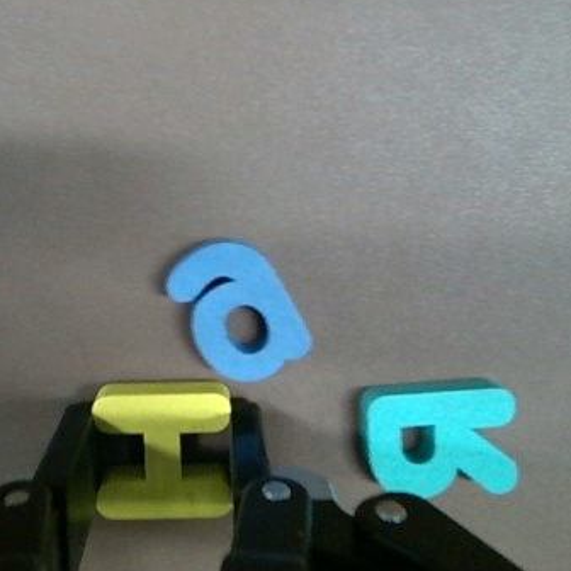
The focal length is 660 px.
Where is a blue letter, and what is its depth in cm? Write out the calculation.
Location: (223, 277)
Endpoints: (199, 245), (273, 375)
Span in pixels = √((273 - 199)² + (375 - 245)²) = 150 px
Real span ≈ 3.5 cm
Depth = focal length · real span / span in pixels = 660 · 3.5 / 150 = 15.4 cm
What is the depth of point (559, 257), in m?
0.159
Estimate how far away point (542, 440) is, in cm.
16.2
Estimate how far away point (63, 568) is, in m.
0.123
